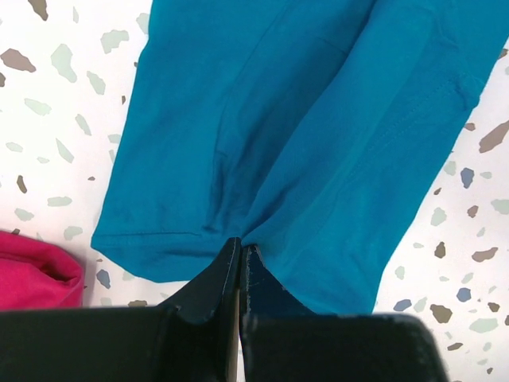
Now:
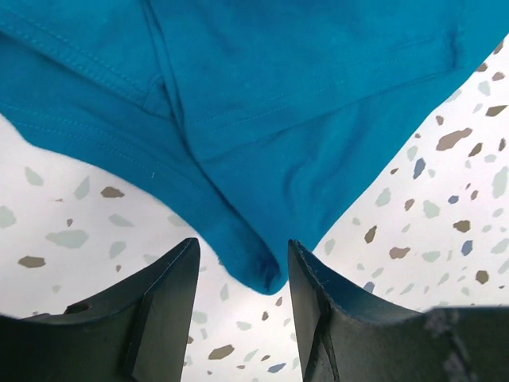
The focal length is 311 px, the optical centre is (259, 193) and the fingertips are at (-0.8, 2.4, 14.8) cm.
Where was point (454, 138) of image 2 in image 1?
[499, 133]
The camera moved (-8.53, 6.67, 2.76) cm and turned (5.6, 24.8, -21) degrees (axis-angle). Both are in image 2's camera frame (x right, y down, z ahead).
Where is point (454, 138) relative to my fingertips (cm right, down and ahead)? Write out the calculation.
In image 1: (499, 133)
Lens distortion: small
Without the rotation = (499, 133) rotated by (-5.6, -24.8, 21) degrees = (331, 223)
Disparity in x = 331 − 454 = -123 px
Pixels from centre = 331 − 259 = 72 px
Depth = (focal length × move right − pixels from centre × move ahead) ÷ disparity = (311 × (-8.53) − 72 × 2.76) ÷ (-123) = (-2652.83 − 198.72) ÷ (-123) = -2851.55 ÷ (-123) = 23.2 cm
Right of the camera ≈ 14.7 cm
Down from the camera ≈ -4.1 cm
Offset = (right, down, depth) − fingertips = (14.7, -4.1, 23.2) − (-0.8, 2.4, 14.8) = (15.5, -6.5, 8.4) cm
Would the fingertips close on that exact spot? no
